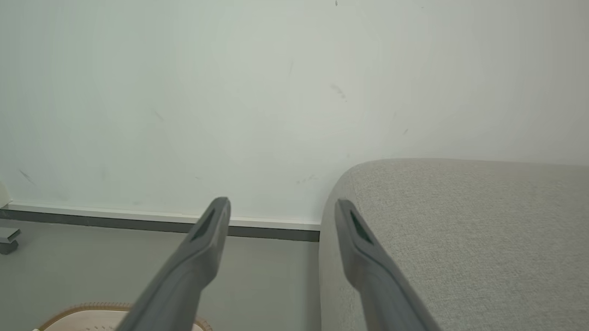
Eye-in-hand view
### For this image, determine the depth of pixel (274, 73). Use inches.
Maybe 23.2 in.

### Please determine how far apart pixel (346, 160) and the seat at (483, 244) are. Use inches.
Straight line: 16.1 in.

### Give me the depth of pixel (346, 160). Use inches.
26.2 in, roughly.

### how far away is pixel (337, 105) from pixel (513, 222)
Use inches.
Straight line: 15.8 in.

### depth from camera for the seat at (483, 244)
Use inches.
10.8 in, roughly.

### depth from camera for pixel (265, 12)
Use inches.
Approximately 21.2 in.

### Which one is more in the foreground, pixel (513, 222) or pixel (564, 47)?
Pixel (513, 222), it seems.

